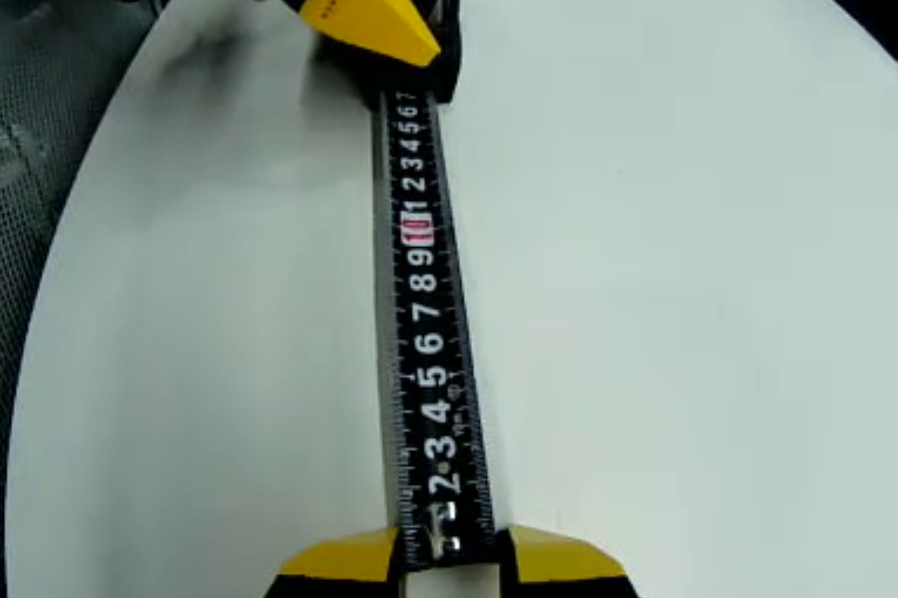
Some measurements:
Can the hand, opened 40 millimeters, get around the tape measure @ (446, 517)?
Yes.

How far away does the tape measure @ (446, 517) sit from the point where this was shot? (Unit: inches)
4.5 inches.

